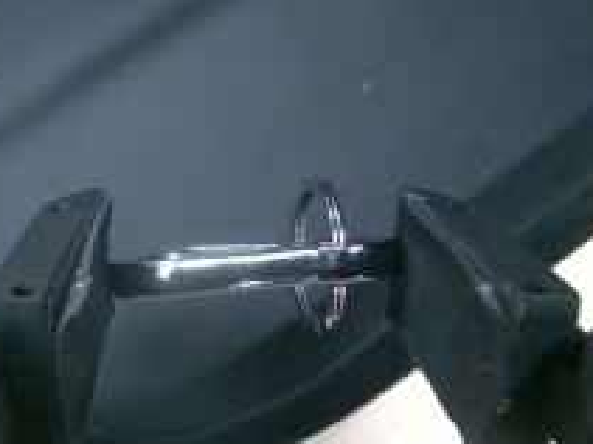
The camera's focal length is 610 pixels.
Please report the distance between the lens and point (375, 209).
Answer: Approx. 16.9 cm.
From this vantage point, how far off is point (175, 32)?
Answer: Approx. 16.0 cm.
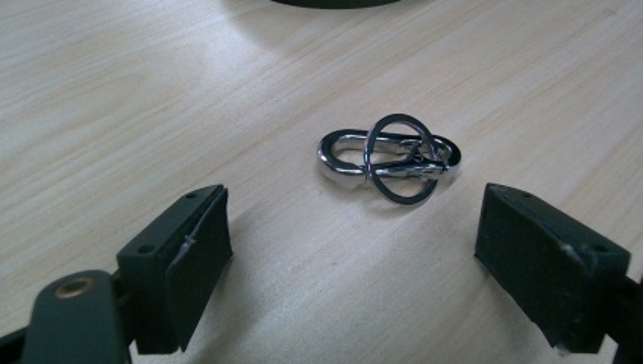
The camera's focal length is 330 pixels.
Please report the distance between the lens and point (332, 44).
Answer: Approx. 15.1 cm.
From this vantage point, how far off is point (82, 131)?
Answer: Approx. 12.6 cm.
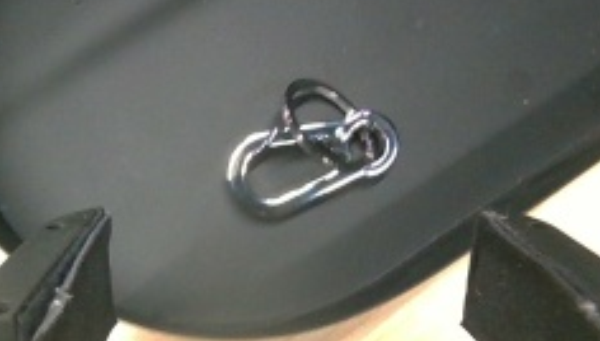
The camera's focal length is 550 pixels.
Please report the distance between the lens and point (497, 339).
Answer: Approx. 9.4 cm.
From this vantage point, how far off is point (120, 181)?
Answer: Approx. 14.8 cm.
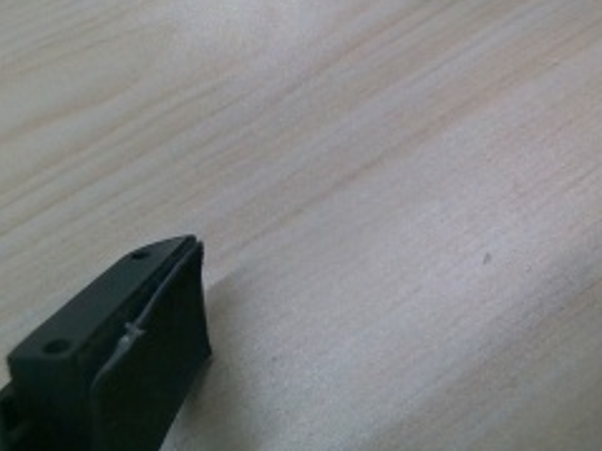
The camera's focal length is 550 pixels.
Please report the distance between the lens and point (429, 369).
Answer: Approx. 9.8 cm.
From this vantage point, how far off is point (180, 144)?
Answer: Approx. 12.5 cm.
